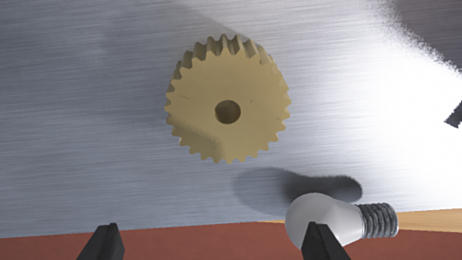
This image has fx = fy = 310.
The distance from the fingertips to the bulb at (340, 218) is 6.7cm.
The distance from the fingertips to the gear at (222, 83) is 5.4cm.
